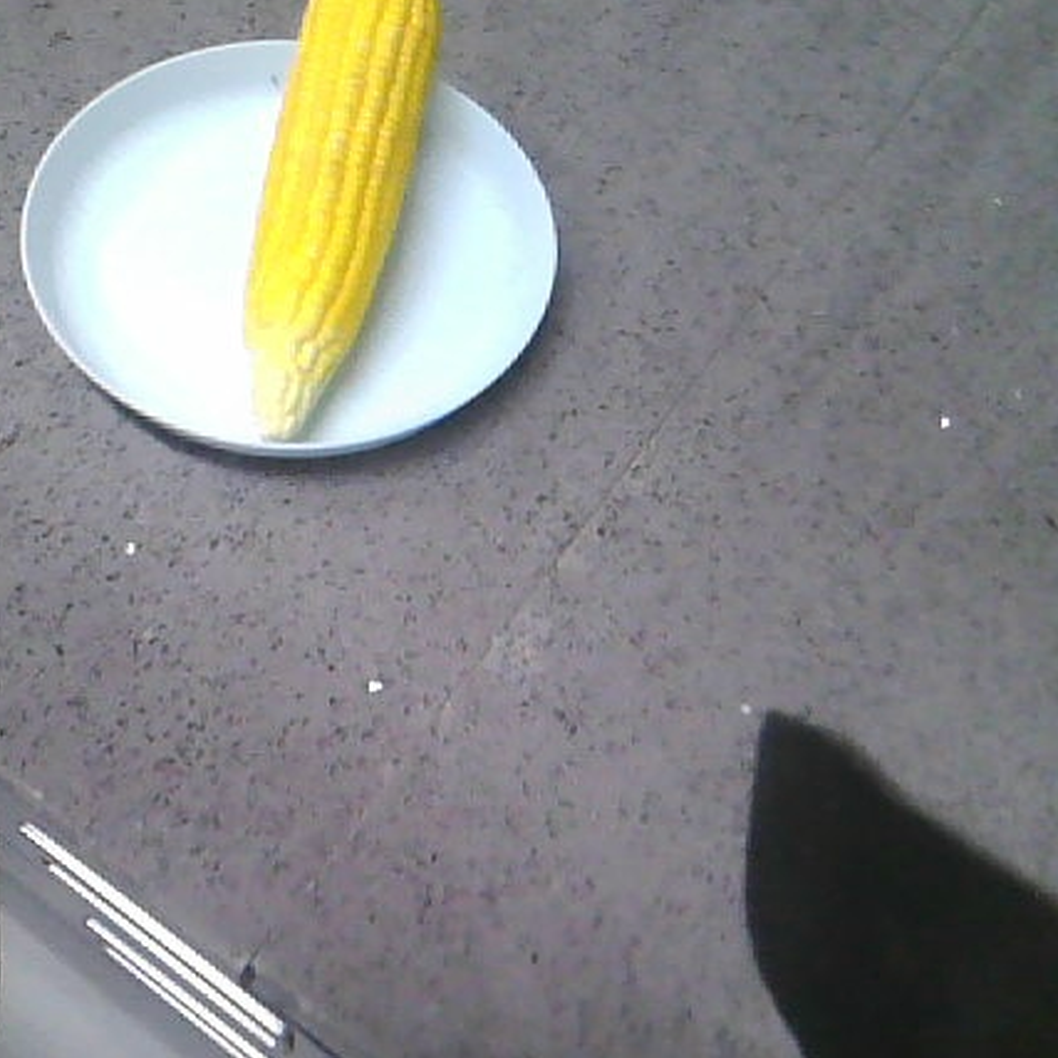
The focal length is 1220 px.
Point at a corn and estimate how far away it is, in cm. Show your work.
Location: (355, 100)
Edges: (267, 182), (400, 211)
Size in pixels = sqrt((400 - 267)^2 + (211 - 182)^2) = 136 px
Actual size: about 4.5 cm
Distance = focal length * actual size / size in pixels = 1220 * 4.5 / 136 = 40.4 cm
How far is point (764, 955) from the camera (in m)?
0.115
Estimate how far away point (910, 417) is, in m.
0.425
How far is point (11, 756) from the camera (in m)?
0.350
